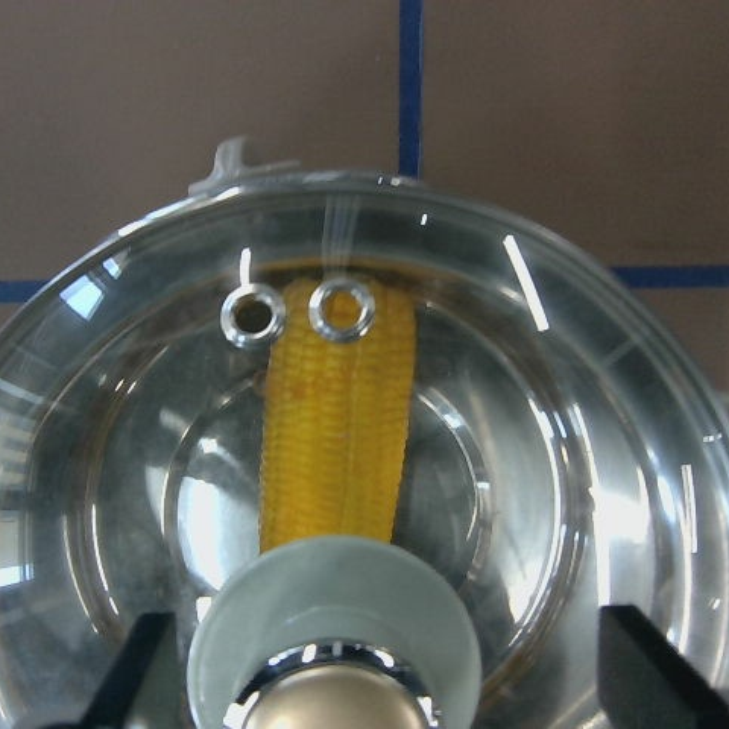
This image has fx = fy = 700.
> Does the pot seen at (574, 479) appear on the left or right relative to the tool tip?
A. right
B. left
A.
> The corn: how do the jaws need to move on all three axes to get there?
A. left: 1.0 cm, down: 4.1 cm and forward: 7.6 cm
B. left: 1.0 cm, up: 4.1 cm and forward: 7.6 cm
B.
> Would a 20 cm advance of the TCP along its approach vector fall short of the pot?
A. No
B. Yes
A.
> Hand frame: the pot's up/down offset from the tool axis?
up: 0.8 cm
